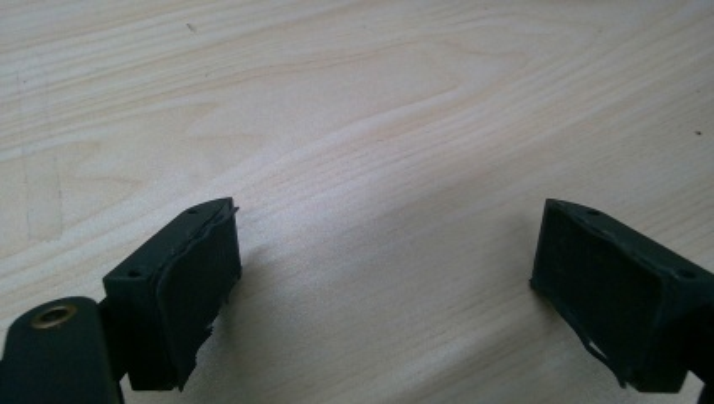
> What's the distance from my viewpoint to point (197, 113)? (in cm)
13.1 centimetres
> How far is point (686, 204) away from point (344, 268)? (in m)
0.110 metres
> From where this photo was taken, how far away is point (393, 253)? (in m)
0.107 metres
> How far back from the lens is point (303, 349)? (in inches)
3.8 inches
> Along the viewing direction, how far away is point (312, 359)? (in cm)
9.4 centimetres
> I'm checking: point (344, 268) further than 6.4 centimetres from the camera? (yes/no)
yes
